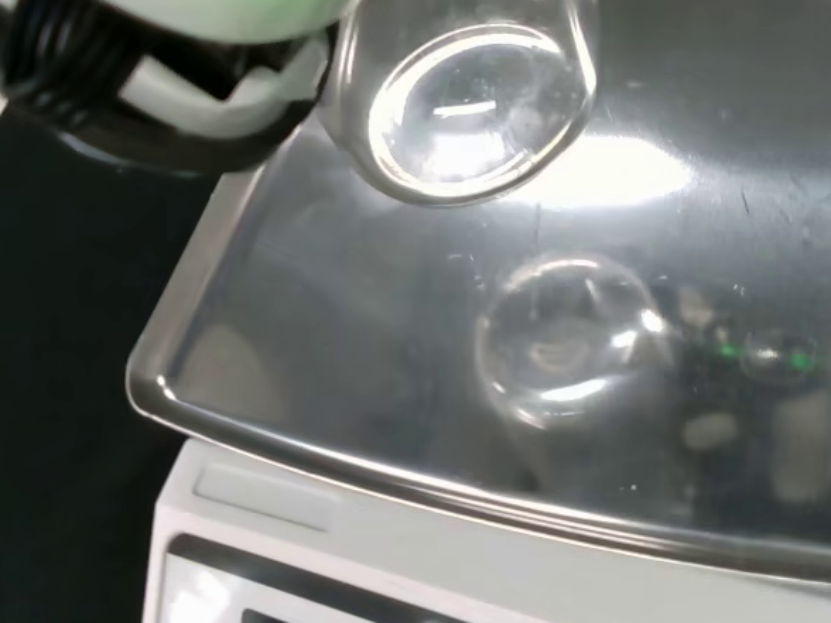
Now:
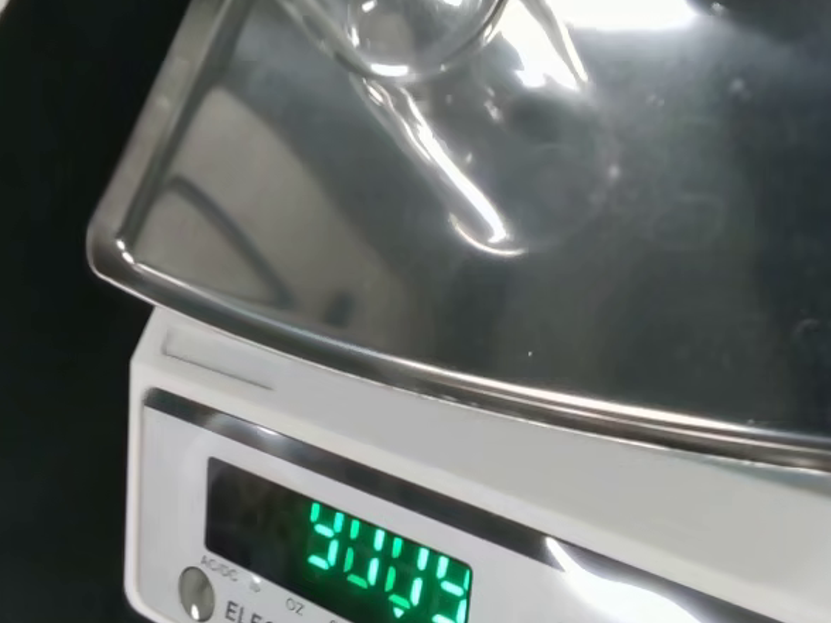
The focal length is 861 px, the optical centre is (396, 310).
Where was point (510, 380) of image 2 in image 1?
[608, 515]
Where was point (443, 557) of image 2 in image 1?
out of view
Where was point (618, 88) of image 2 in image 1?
[679, 230]
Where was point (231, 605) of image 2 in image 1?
out of view
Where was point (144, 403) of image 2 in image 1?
[168, 549]
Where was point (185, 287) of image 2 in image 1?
[233, 423]
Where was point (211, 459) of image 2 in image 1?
[247, 611]
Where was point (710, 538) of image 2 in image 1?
out of view
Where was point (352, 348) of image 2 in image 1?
[430, 483]
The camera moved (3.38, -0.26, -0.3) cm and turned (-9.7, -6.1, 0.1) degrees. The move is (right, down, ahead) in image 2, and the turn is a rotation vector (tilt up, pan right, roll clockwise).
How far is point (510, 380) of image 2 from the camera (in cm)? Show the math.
Match in image 1: (608, 515)
Lens distortion: small
Without the rotation = (608, 515) rotated by (9.7, 6.1, -0.1) degrees = (702, 369)
Parallax in x = 702 - 510 = 192 px
Pixels from centre = 702 - 396 = 306 px
Depth = (focal length · move right - pixels from centre · move ahead) / parallax = (861 · 3.38 - 306 · (-0.3)) / 192 = (2910.18 - (-91.8)) / 192 = 3001.98 / 192 = 15.6 cm
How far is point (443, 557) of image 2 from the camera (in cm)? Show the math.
Match in image 1: out of view, so can't triangulate
Estimated depth ≈ 17.9 cm
